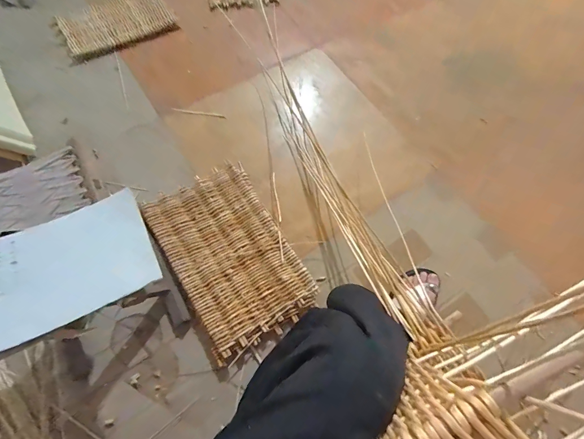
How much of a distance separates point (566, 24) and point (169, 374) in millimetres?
1677

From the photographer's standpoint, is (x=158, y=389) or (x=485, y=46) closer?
(x=158, y=389)

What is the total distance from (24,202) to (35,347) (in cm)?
31.3

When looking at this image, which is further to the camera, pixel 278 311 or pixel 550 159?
pixel 550 159

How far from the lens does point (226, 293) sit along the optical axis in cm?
72.2

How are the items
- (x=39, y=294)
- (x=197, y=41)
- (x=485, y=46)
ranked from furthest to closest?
(x=485, y=46) → (x=197, y=41) → (x=39, y=294)

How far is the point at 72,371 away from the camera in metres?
0.640

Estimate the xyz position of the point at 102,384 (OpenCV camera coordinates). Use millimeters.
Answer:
(-389, 338, 649)

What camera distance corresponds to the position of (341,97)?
1024 mm

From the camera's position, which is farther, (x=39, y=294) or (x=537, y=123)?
(x=537, y=123)

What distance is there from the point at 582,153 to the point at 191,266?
1253 mm

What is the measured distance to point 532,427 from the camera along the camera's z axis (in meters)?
0.678

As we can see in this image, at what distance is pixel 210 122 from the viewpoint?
977 millimetres

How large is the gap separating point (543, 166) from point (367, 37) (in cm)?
77.1

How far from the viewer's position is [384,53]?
46.79 inches

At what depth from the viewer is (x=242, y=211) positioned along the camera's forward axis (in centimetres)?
80.6

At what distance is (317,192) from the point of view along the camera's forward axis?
850mm

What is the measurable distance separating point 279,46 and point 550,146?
38.59 inches

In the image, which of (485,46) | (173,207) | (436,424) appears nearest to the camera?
(436,424)

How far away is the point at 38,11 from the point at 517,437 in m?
1.417

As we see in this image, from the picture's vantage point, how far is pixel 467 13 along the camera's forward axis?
1176 mm

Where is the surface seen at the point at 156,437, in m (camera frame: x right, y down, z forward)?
(-0.266, 0.427, 0.621)

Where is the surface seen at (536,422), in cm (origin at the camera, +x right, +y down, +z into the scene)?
(52.5, 43.6, 67.8)
